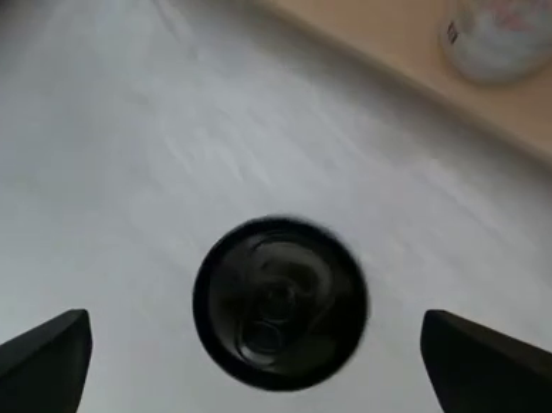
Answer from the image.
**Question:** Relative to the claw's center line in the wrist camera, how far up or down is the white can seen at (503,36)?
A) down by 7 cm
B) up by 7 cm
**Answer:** B)

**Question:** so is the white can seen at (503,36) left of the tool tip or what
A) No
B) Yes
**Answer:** A)

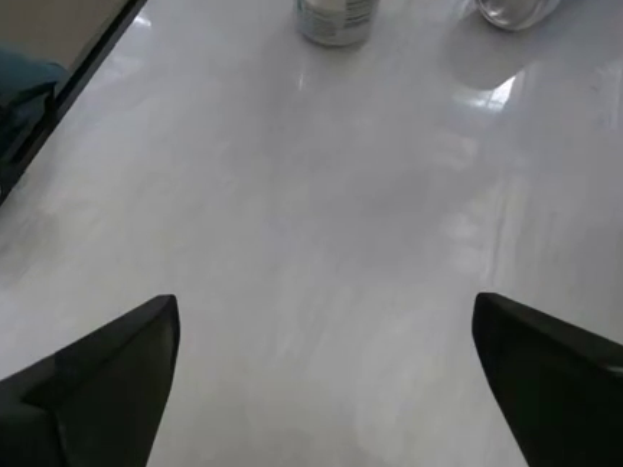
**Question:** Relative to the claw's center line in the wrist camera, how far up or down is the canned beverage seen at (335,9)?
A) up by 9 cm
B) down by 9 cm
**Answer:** A)

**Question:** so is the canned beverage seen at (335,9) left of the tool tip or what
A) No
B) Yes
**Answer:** A)

